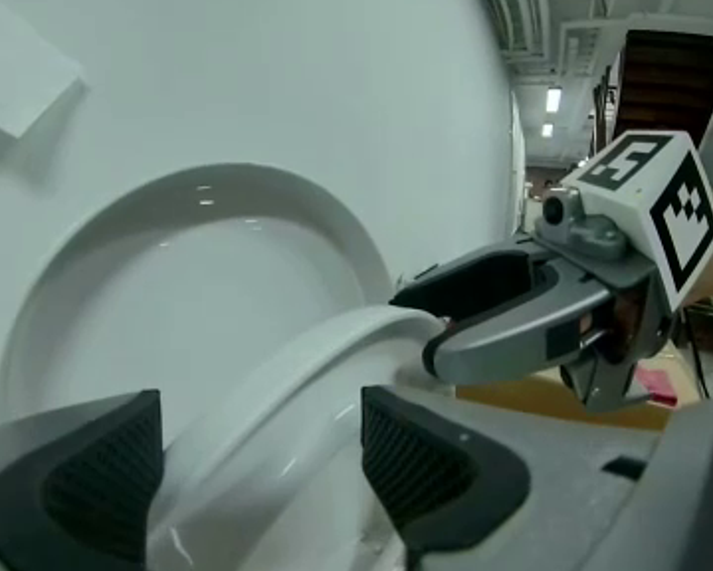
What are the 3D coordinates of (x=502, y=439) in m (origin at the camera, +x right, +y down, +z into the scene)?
(0.031, 0.032, 0.061)

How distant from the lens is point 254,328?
0.734ft

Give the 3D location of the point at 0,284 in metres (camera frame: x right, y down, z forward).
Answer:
(-0.314, 0.011, 0.149)

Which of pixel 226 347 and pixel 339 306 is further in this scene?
pixel 339 306

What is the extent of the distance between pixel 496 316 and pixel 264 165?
166mm

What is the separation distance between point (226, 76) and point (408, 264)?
75.8 cm

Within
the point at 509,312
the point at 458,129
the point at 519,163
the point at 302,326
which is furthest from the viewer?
the point at 519,163

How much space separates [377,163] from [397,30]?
0.419 m

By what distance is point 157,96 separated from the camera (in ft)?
0.783

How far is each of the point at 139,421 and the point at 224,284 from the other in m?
0.145

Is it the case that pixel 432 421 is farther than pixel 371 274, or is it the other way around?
pixel 371 274

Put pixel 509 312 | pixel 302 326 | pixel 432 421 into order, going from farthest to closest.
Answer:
pixel 302 326, pixel 509 312, pixel 432 421

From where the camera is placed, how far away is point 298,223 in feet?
0.810

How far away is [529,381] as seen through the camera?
58.8 cm

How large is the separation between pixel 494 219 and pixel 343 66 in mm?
2398

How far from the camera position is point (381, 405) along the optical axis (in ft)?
0.281

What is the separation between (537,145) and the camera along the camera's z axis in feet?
15.735

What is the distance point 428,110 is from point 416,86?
116mm

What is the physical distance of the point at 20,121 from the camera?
0.117m

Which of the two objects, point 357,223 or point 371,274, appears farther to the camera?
point 371,274

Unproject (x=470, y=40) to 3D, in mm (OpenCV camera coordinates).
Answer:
(747, -1353, 1426)

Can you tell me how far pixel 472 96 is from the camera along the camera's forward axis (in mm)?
1475

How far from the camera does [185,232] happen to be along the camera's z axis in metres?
0.167
